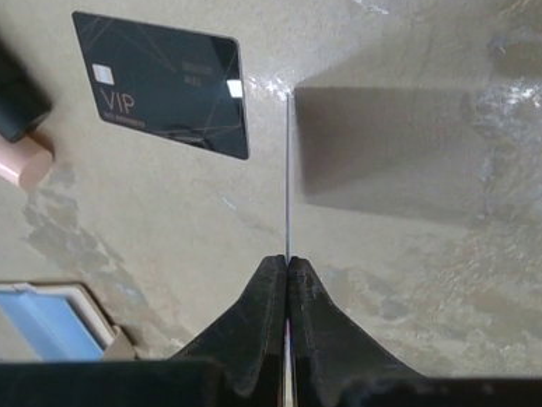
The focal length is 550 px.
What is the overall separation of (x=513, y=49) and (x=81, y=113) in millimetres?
203

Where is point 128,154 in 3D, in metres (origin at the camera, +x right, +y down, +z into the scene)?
(-0.070, -0.024, 0.274)

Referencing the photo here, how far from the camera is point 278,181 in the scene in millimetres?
232

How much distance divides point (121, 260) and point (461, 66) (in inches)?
9.57

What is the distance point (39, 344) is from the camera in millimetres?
475

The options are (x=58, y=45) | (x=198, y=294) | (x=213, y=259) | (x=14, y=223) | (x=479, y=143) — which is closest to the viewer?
(x=479, y=143)

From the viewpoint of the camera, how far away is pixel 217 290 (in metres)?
0.30

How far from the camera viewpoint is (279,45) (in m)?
0.19

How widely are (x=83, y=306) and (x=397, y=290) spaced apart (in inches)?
9.61

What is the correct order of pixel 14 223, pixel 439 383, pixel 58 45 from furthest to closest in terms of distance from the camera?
pixel 14 223 → pixel 58 45 → pixel 439 383

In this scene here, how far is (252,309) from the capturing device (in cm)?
10.2

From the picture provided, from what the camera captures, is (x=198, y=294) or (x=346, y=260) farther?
(x=198, y=294)

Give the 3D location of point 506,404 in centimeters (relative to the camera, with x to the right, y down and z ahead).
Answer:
(1.4, 1.2, 3.2)

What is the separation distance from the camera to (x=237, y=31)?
0.654 ft

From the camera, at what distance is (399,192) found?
8.00 inches

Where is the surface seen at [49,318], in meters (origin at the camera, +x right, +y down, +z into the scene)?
(-0.168, 0.087, 0.424)

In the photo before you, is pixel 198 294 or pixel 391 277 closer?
pixel 391 277

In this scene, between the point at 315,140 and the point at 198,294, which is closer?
the point at 315,140

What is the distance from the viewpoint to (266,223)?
0.25 meters

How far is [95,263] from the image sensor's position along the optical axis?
0.36 m

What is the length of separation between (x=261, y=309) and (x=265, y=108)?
125 mm

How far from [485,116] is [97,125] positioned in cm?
18.5

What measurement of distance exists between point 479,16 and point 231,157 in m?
0.12
